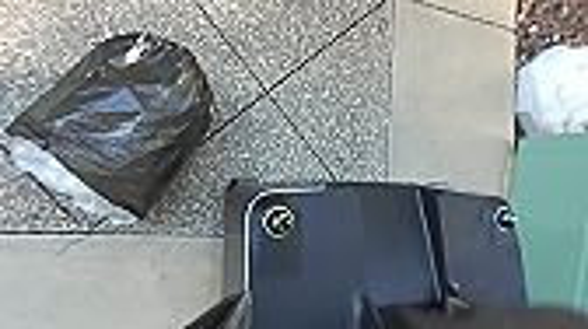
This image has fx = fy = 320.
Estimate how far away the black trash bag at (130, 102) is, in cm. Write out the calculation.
True size ≈ 30.0 cm
Endpoints: (74, 174), (173, 47)
Size in the image = √((173 − 74)² + (174 − 47)²) = 161 px
Depth = focal length × true size / size in the image = 320 × 30.0 / 161 = 59.6 cm
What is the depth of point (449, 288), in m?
0.676
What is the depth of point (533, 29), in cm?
139.5
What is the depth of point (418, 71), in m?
1.088
